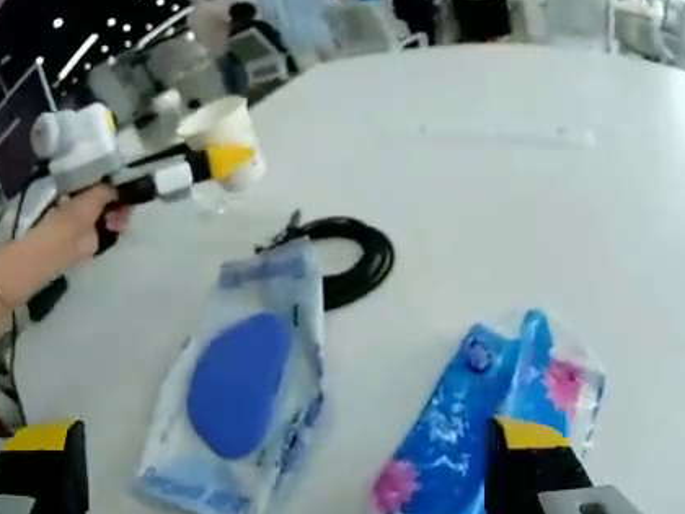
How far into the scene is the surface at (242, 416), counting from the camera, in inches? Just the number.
7.8

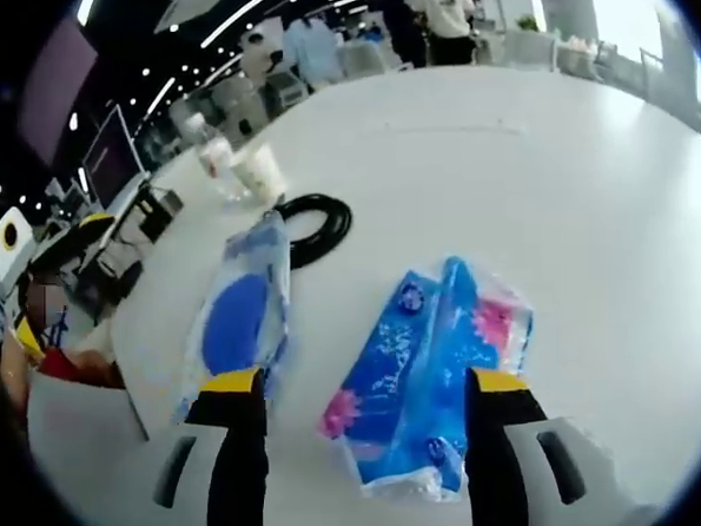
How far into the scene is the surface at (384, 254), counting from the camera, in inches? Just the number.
8.4

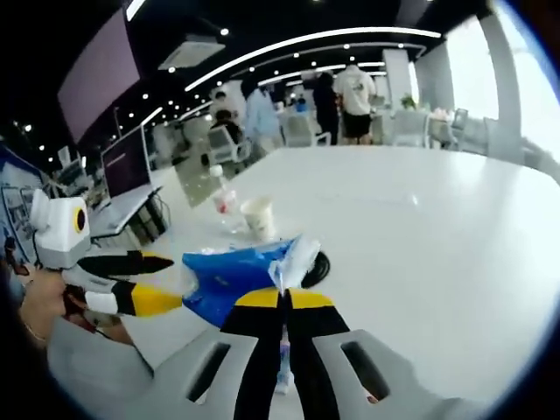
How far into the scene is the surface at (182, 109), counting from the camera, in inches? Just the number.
162.7

